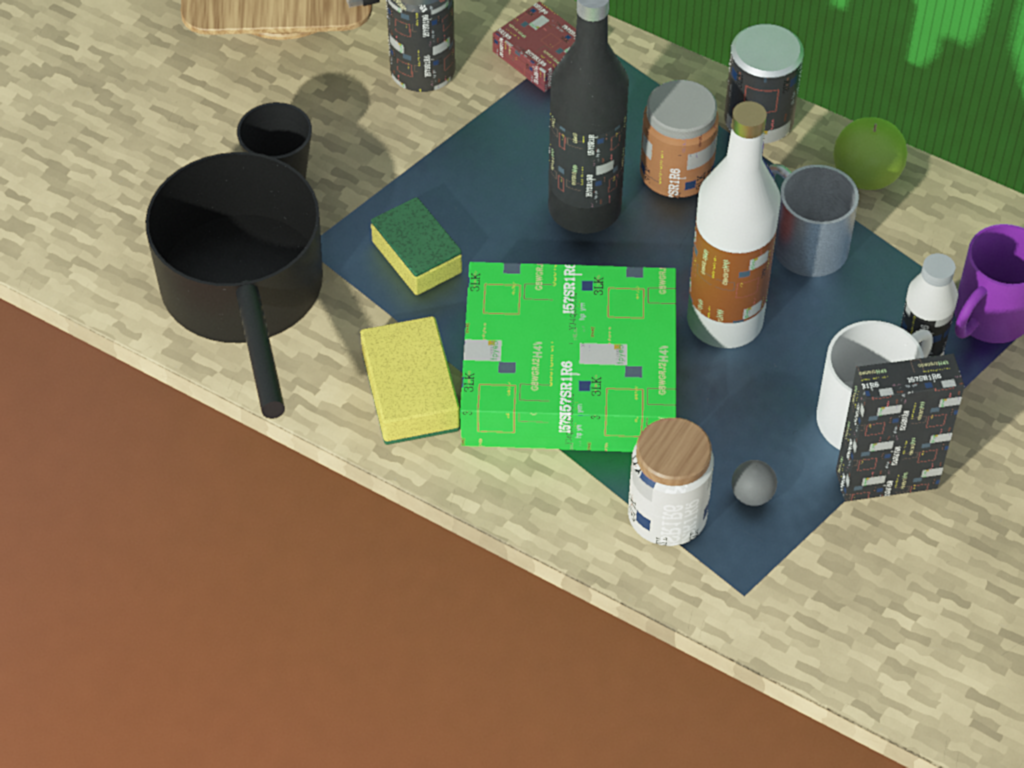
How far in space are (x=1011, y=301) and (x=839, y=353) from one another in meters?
0.180

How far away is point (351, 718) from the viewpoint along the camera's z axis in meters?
3.178

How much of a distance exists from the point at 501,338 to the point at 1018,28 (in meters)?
0.743

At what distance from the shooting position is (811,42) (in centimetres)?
284.7

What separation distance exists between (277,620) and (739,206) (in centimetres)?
126.2

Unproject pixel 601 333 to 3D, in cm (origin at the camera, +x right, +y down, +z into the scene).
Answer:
(8.6, -4.9, 232.2)

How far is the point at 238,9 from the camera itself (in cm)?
251.7

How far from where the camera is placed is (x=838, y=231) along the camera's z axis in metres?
2.387

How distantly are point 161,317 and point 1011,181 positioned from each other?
1.042m

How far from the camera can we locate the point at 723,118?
8.409ft

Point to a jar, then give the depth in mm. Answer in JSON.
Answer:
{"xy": [678, 138], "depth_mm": 2422}

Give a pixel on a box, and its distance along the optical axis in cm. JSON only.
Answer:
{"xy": [567, 355], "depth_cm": 230.6}

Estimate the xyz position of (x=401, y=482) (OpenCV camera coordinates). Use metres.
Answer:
(-0.105, 0.093, 2.293)

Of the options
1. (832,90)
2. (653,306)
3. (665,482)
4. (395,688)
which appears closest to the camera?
(665,482)

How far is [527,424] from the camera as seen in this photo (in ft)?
7.490

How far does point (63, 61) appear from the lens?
8.563 ft

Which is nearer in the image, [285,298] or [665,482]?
[665,482]

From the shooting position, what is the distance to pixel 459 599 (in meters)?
3.284

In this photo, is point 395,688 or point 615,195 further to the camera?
point 395,688
